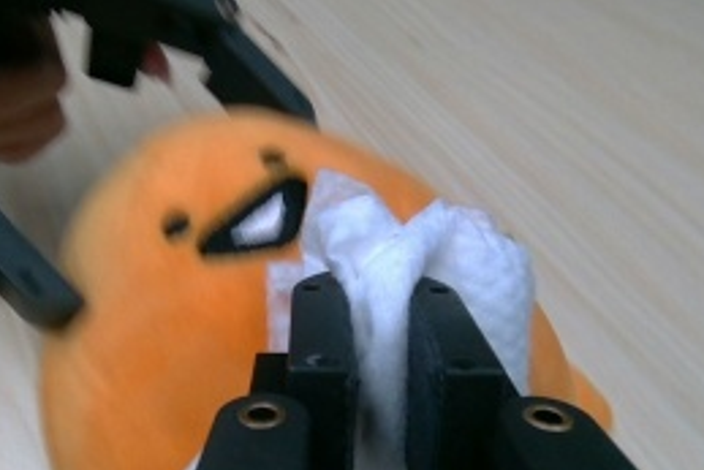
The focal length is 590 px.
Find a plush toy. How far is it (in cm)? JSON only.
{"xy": [188, 226], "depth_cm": 11.4}
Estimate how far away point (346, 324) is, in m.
0.082
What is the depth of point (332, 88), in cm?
33.6
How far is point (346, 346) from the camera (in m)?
0.077
